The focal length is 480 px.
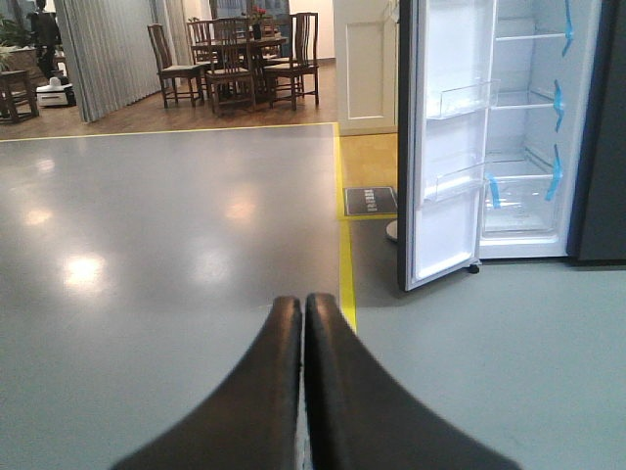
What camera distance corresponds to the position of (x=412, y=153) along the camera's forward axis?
1.549 metres

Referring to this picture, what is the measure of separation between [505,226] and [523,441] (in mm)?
991

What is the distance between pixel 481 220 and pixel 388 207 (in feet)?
2.697

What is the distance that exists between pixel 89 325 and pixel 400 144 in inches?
50.89

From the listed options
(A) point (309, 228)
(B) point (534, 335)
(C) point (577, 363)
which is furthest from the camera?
(A) point (309, 228)

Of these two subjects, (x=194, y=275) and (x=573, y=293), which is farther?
(x=194, y=275)

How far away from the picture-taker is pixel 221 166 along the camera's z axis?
11.848 ft

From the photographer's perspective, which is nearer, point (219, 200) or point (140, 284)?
point (140, 284)

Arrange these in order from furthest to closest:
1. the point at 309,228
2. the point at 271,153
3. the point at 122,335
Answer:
the point at 271,153 → the point at 309,228 → the point at 122,335

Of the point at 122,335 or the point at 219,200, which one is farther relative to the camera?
the point at 219,200

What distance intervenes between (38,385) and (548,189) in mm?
1922

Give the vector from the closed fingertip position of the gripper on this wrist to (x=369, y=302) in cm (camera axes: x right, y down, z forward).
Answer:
(25.3, 29.2, 167.0)

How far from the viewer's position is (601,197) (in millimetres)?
1775

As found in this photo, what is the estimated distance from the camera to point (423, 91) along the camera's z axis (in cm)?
146.7

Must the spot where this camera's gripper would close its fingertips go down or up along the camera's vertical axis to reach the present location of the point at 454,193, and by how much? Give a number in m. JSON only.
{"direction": "up", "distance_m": 0.105}

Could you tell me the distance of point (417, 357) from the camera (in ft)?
4.881

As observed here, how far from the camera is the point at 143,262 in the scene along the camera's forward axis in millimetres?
2241

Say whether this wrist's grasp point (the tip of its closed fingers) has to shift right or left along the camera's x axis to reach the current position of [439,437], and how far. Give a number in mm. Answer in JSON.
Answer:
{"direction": "right", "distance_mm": 18}

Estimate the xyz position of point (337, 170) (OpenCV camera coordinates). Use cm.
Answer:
(25.4, -30.2, 330.5)

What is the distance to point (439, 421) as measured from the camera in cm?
6.9

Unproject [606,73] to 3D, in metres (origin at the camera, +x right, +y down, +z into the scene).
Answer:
(1.022, -0.472, 1.625)

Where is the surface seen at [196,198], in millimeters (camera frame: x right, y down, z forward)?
(-651, -104, 3012)

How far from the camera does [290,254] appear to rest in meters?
2.199

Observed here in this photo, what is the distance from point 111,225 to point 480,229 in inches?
75.79

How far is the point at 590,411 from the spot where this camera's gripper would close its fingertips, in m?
1.427

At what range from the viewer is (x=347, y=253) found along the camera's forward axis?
2.161m

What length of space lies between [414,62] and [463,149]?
38.6 centimetres
